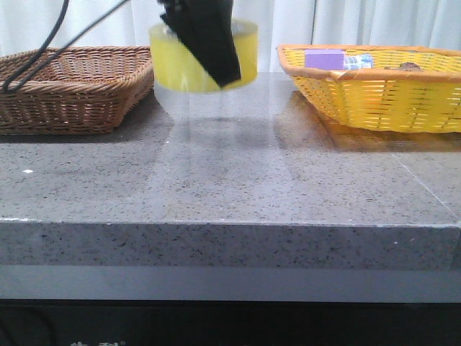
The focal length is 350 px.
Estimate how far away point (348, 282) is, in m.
0.293
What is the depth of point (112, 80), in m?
0.665
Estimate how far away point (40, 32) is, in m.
0.809
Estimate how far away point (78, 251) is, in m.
0.261
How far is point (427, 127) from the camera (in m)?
0.361
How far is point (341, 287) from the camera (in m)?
0.295
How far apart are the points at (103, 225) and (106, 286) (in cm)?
7.3
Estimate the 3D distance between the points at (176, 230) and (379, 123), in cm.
23.6
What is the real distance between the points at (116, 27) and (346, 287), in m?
0.768
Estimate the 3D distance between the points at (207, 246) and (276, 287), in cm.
7.9
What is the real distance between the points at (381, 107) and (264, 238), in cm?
18.9
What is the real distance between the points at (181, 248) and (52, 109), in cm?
23.2
